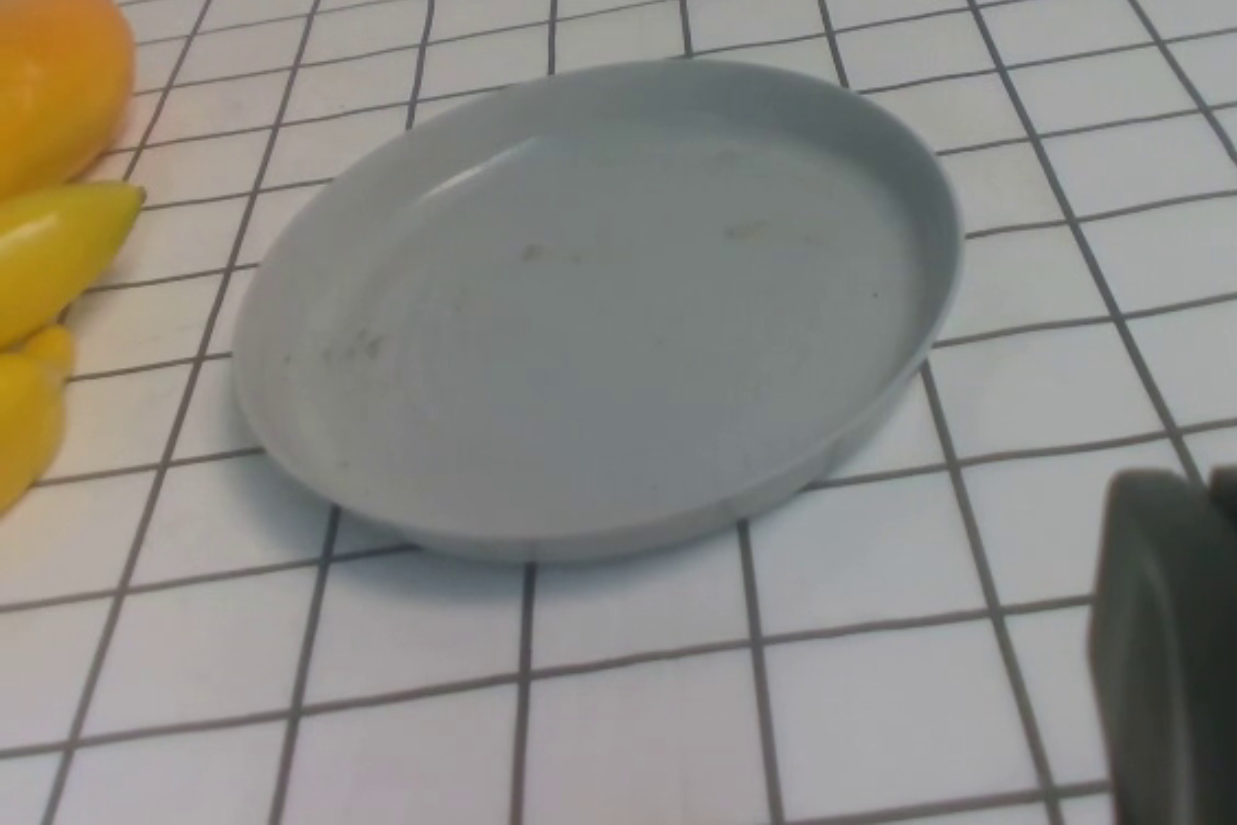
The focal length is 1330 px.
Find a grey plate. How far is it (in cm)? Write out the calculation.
Pixel: (593, 301)
Opposite edges: (237, 394), (961, 233)
Size in the image = sqrt((961 - 237)^2 + (394 - 233)^2) = 742 px
Actual size: about 18.6 cm
Depth = focal length * actual size / size in the image = 1330 * 18.6 / 742 = 33.3 cm
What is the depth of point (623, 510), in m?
0.303
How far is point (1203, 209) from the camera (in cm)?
35.4
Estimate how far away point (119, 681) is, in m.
0.293
